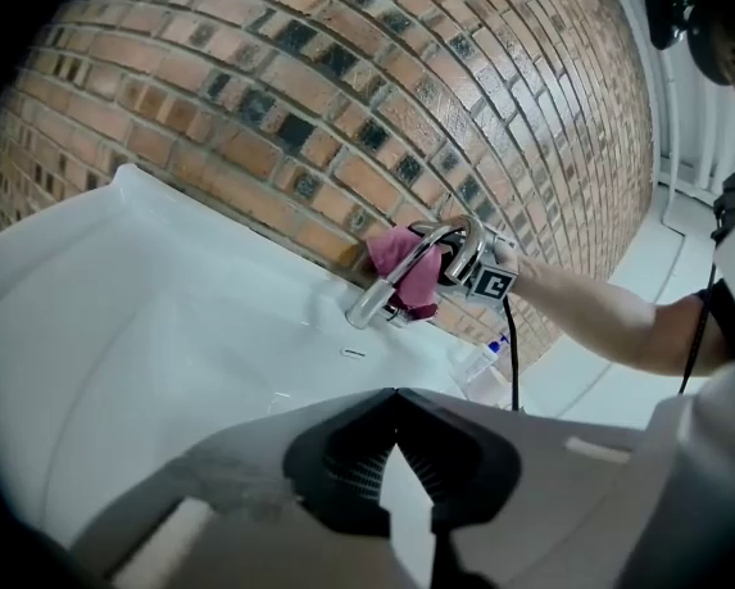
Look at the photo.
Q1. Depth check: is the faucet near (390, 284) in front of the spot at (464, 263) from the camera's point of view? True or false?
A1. false

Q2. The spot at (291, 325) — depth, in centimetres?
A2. around 29.0 centimetres

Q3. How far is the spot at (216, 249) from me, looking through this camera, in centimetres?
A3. around 25.8 centimetres

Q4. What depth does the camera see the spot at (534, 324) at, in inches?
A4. around 26.7 inches

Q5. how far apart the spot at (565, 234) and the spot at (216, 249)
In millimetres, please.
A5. around 890 millimetres

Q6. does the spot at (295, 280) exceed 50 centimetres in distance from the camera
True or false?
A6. false

